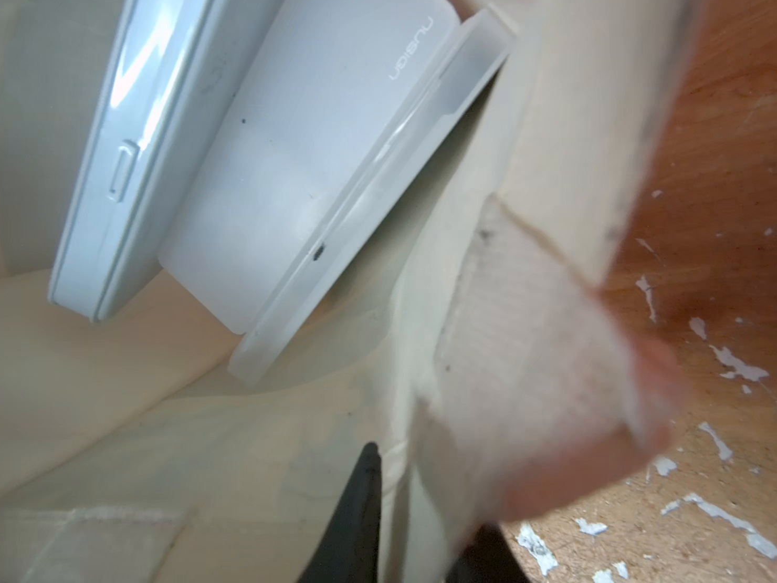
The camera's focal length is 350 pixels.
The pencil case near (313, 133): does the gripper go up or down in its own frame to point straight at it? up
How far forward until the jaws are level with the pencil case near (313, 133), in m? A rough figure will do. approximately 0.12 m
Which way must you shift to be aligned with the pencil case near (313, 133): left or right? left
